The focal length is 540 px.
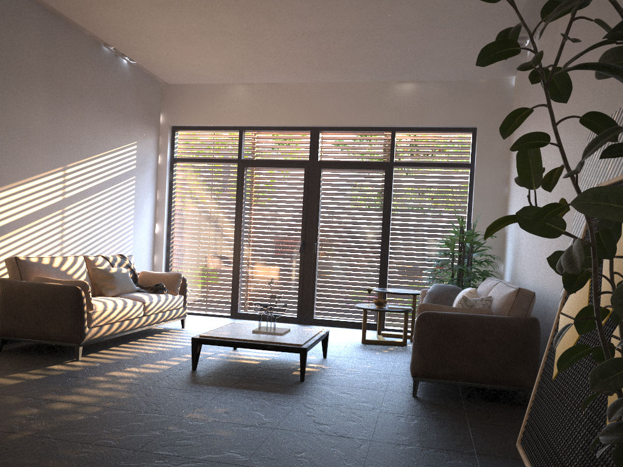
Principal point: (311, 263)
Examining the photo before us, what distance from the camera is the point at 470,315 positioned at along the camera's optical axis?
164 inches

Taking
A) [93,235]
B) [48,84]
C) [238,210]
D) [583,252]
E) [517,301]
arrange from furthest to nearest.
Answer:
[238,210], [93,235], [48,84], [517,301], [583,252]

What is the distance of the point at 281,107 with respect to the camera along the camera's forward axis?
7887mm

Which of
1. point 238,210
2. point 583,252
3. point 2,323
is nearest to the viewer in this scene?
point 583,252

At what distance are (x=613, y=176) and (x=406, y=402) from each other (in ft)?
6.99

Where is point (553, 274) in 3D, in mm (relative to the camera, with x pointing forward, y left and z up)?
(4422, -1985, -94)

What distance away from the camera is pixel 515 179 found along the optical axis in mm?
2410

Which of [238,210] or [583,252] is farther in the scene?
[238,210]

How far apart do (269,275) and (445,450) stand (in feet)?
17.4

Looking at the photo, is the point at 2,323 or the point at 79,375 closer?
the point at 79,375

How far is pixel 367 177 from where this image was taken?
7.82 metres

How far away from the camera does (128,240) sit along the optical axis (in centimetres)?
758

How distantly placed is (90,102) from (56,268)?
7.55 ft

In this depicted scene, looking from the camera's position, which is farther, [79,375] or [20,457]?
[79,375]

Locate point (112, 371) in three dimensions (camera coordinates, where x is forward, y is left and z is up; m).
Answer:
(4.57, 1.69, -0.92)

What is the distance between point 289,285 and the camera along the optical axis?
318 inches

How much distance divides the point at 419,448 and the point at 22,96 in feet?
16.7

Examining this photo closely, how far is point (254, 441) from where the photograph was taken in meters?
3.12

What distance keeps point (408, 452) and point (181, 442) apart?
129 centimetres

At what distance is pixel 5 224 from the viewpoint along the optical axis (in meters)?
5.36

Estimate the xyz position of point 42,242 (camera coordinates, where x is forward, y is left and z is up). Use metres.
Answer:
(5.90, 2.94, 0.22)

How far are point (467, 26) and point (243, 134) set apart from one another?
12.5 ft

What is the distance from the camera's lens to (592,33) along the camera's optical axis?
3.71 metres
